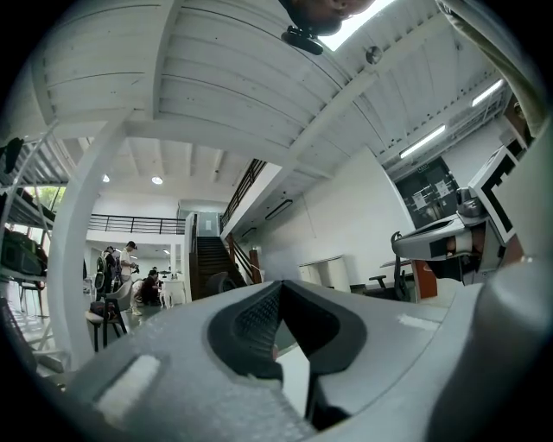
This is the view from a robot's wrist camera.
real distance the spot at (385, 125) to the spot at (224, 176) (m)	4.28
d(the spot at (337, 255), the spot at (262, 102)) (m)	2.92
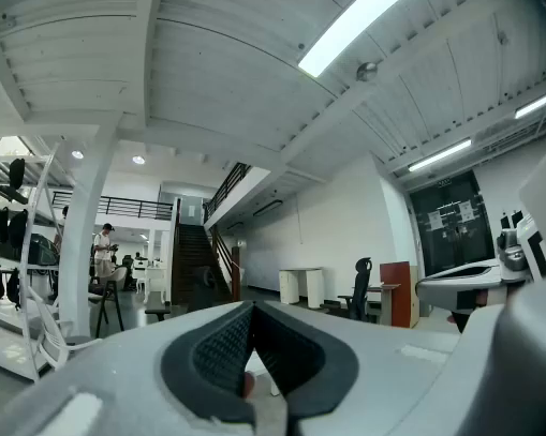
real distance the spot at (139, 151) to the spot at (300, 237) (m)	4.36
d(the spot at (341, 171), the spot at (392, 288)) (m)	2.18
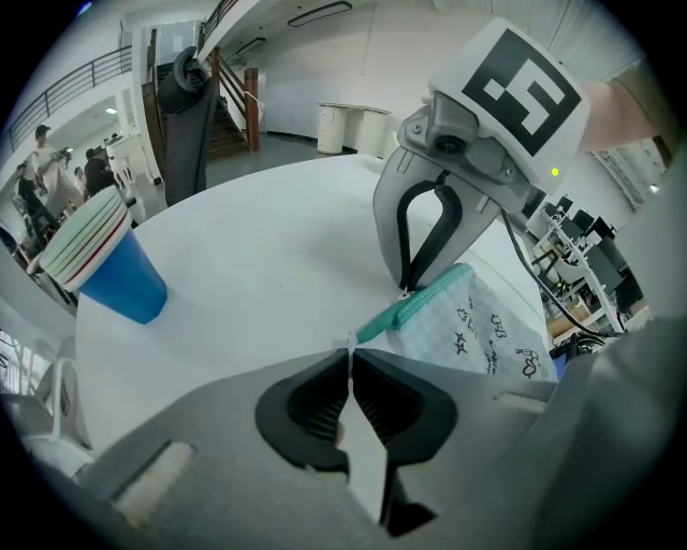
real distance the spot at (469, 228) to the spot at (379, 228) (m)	0.07
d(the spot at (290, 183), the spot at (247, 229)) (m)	0.15
